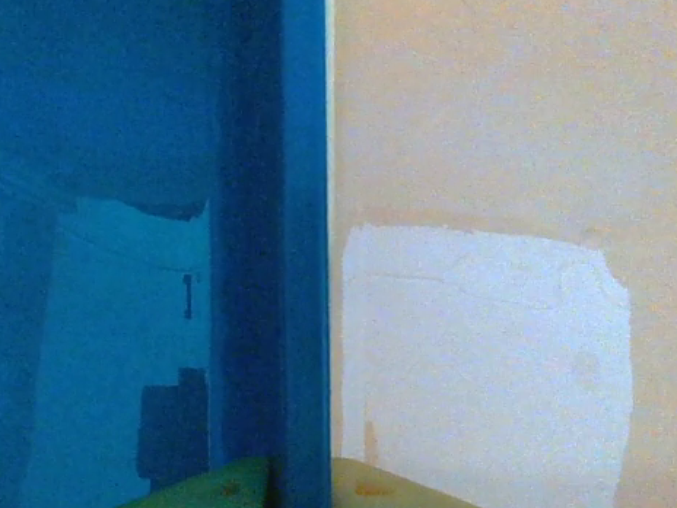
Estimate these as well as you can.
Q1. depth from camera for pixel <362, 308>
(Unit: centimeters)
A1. It's 13.6 centimetres away.

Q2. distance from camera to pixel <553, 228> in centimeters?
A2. 14.5 centimetres, roughly.

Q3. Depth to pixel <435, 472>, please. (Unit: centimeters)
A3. Roughly 13.6 centimetres from the viewpoint.

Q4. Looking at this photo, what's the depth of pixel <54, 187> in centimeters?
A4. It's about 12.6 centimetres away.

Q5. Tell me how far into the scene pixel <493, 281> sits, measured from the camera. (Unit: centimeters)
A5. It's about 14.1 centimetres away.

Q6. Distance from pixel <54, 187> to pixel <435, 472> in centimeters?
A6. About 11.2 centimetres, straight-line.

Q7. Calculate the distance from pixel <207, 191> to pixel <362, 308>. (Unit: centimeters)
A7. ~4.5 centimetres

